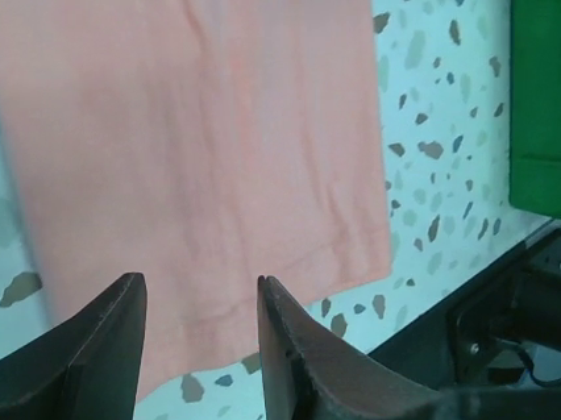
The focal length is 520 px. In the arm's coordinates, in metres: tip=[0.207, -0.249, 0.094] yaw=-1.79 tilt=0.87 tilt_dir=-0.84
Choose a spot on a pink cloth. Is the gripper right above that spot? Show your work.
Pink cloth: pixel (174, 26)
Where the gripper would land: (90, 226)
Error right in the image: about 0.042 m
Error up in the image: about 0.086 m
Image right, in the arm's axes = (cos(yaw), sin(yaw)) = (cos(-1.79), sin(-1.79)) = (-0.217, -0.976)
Image up, in the arm's axes = (-sin(yaw), cos(yaw)) = (0.976, -0.217)
Move = error right * image right + error up * image up = 0.042 * (-0.217, -0.976) + 0.086 * (0.976, -0.217) = (0.075, -0.060) m
Goal = tip + move = (0.207, -0.249) + (0.075, -0.060) = (0.282, -0.309) m
Length of the move = sqrt(0.075^2 + (-0.060)^2) = 0.096 m
Lined up (within 0.02 m)? 0.096 >= 0.02, so no
